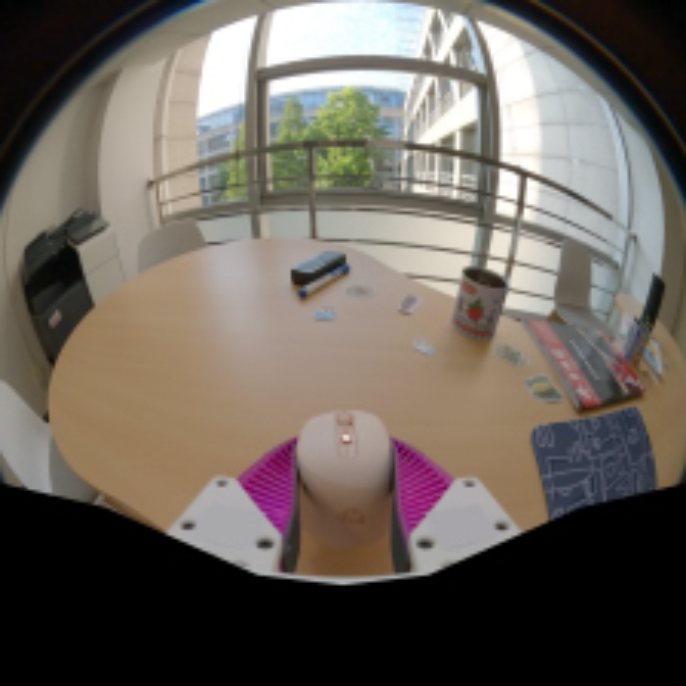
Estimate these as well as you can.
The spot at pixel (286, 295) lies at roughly 46.3 cm from the camera.
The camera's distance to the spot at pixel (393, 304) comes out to 43.5 cm.
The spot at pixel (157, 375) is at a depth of 29.5 cm.
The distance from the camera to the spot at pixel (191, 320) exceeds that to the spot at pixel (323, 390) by 11.9 cm.
